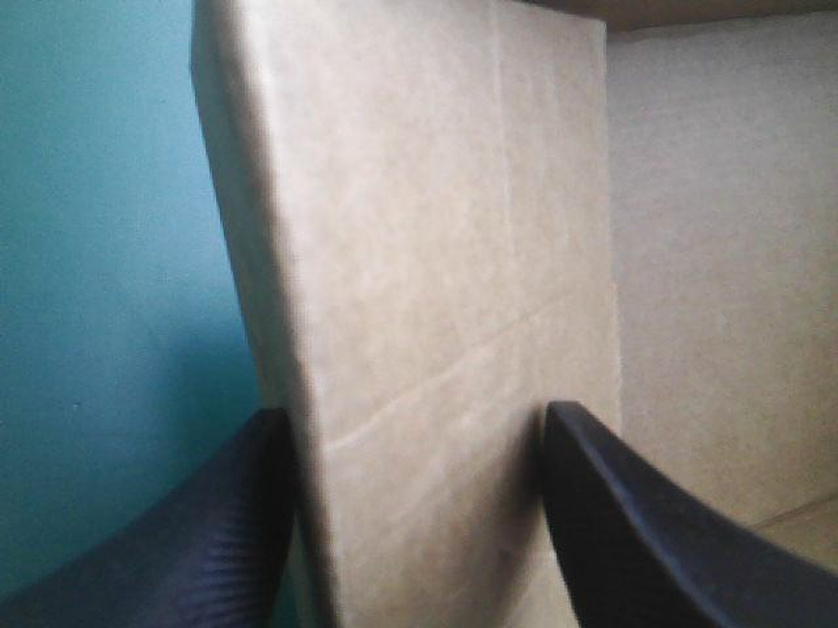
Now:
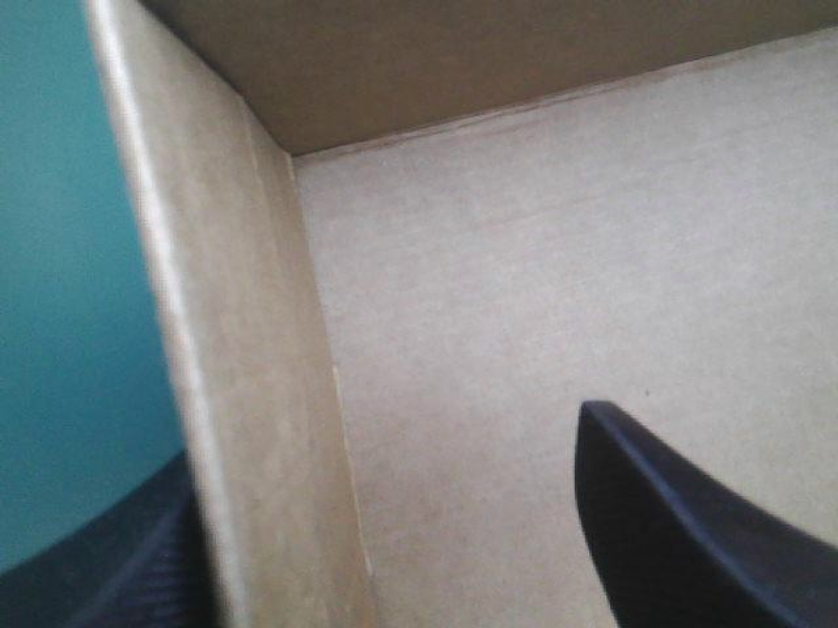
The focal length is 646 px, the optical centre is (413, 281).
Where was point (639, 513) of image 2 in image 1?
on the gripper
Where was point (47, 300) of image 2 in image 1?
out of view
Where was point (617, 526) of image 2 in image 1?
on the gripper
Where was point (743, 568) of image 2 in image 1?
on the gripper
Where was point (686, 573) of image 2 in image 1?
on the gripper
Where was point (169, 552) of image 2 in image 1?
on the gripper
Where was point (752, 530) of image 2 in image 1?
on the gripper
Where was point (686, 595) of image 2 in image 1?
on the gripper
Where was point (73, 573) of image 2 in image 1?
on the gripper
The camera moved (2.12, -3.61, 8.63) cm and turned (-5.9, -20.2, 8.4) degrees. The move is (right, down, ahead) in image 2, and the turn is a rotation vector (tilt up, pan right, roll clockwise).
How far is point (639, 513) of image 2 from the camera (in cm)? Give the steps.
Same point in image 1: it moves with the camera, so can't triangulate
Depth by eye ≈ 9.1 cm
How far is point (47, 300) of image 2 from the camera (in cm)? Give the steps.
Same point in image 1: out of view, so can't triangulate
Depth by eye ≈ 19.0 cm
